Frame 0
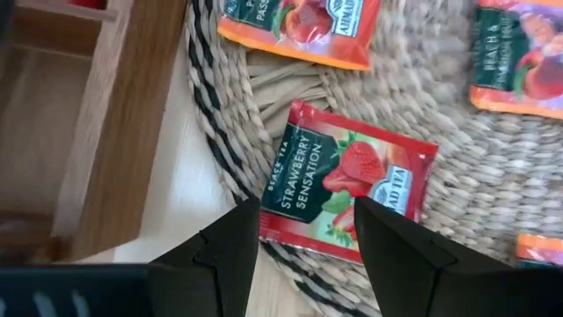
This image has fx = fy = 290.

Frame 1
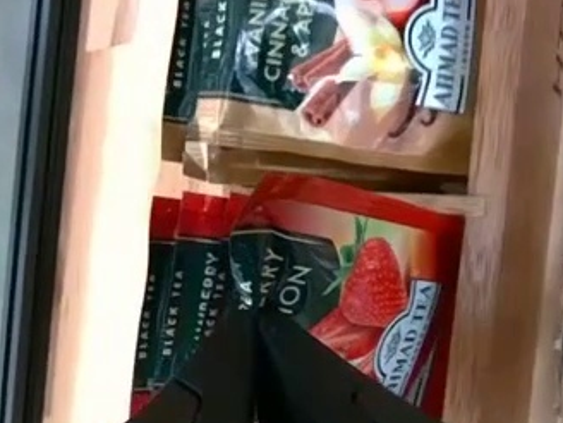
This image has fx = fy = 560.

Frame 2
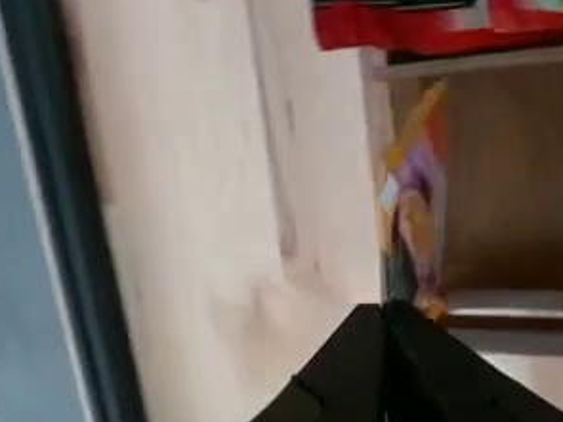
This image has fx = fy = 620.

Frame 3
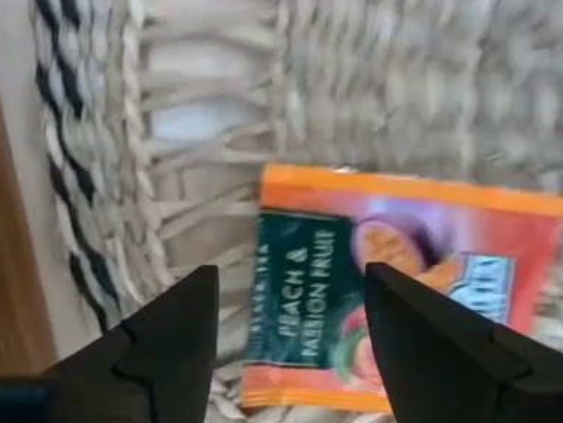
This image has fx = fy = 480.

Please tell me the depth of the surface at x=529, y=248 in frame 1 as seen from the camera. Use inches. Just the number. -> 5.6
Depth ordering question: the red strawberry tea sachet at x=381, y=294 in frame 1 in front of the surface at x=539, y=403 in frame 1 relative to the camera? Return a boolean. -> true
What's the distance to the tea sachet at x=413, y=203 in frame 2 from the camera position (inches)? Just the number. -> 7.3
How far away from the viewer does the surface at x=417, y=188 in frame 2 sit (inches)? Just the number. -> 7.4
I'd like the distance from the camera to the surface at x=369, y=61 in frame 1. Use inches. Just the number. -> 5.3
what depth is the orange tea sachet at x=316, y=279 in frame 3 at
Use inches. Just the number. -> 4.9
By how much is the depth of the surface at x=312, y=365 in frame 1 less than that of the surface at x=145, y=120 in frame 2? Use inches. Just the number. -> 8.1
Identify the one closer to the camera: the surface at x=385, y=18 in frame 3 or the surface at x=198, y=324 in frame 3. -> surface at x=198, y=324 in frame 3
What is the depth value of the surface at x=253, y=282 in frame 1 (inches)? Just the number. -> 5.2
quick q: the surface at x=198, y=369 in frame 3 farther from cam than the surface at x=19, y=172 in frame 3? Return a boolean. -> false
